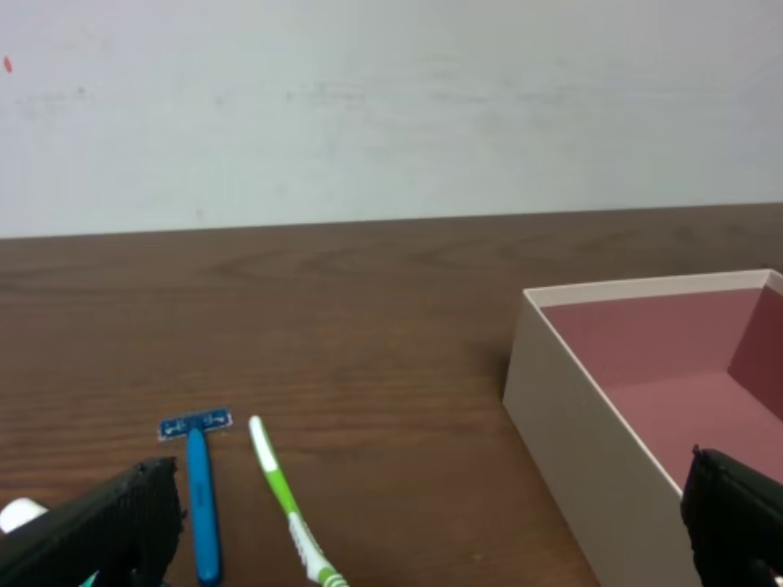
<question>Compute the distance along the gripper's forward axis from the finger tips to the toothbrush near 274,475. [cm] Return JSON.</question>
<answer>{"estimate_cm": 14.9}</answer>
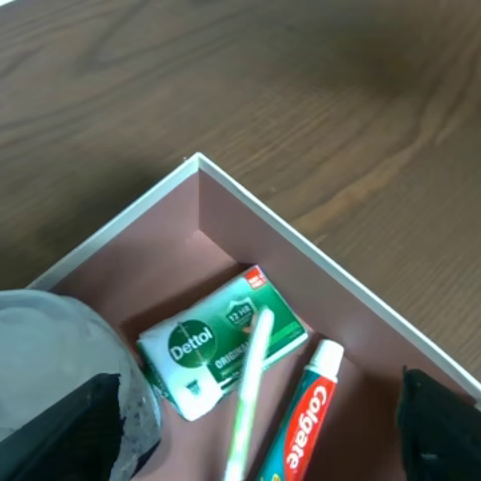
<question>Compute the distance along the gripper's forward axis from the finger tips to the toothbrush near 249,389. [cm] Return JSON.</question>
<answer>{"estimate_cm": 11.1}</answer>
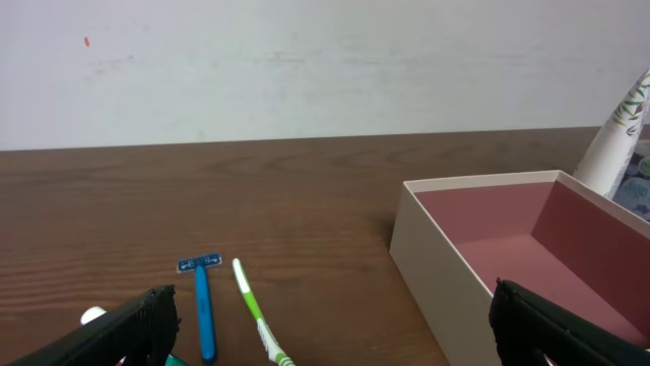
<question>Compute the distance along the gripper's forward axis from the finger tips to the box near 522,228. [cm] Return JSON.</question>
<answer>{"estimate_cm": 26.0}</answer>
